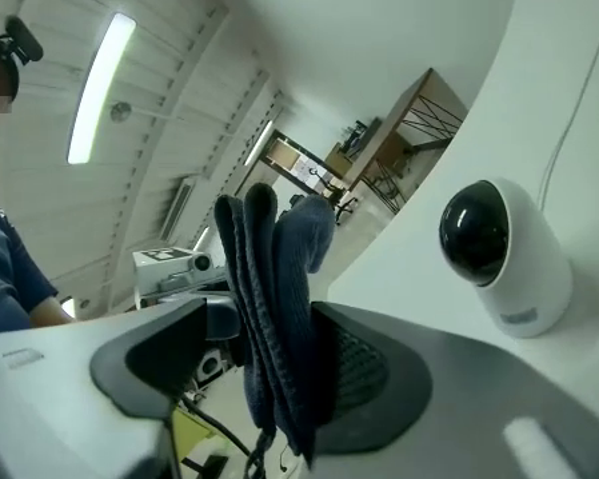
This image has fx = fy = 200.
the surface at <383, 99> or the surface at <134, 39> nearer camera - the surface at <134, 39>
measured depth of the surface at <432, 195> - 0.3 metres
true distance the surface at <134, 39> to the surface at <111, 211> - 2.1 metres
estimated depth of the surface at <111, 211> - 2.0 metres
direct distance the surface at <211, 286>–the surface at <383, 99> - 2.3 metres
greater camera distance (the surface at <211, 286>, the surface at <239, 50>) - the surface at <239, 50>
depth to the surface at <328, 88> - 2.3 metres
